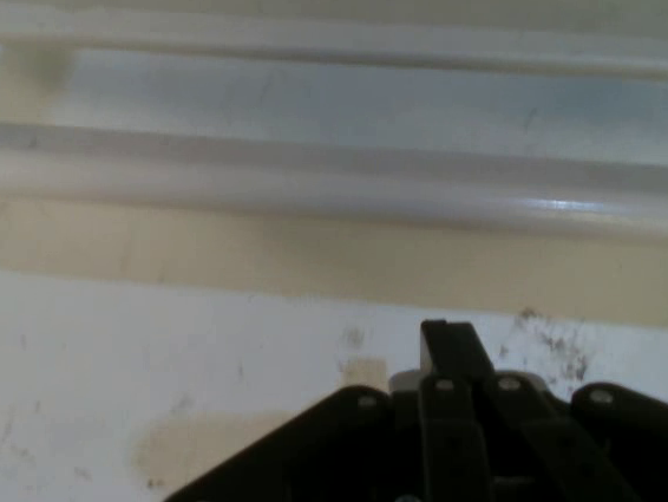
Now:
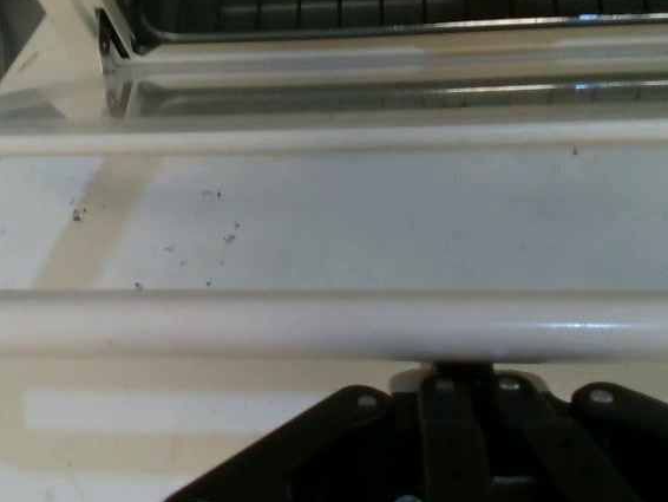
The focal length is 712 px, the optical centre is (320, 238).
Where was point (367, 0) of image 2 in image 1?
out of view
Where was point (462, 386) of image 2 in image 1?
on the gripper
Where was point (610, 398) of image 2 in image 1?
on the gripper
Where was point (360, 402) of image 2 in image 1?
on the gripper
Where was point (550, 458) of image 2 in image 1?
on the gripper
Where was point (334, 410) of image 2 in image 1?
on the gripper
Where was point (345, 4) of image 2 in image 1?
out of view
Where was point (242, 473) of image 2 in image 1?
on the gripper
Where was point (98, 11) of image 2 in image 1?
out of view
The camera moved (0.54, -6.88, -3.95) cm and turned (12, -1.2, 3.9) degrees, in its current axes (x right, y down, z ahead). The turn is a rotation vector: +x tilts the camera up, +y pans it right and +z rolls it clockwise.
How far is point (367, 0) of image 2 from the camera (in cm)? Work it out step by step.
Same point in image 1: out of view, so can't triangulate
Depth by eye ≈ 37.5 cm
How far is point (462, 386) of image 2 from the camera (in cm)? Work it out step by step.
Same point in image 1: it moves with the camera, so can't triangulate
Depth by eye ≈ 13.6 cm
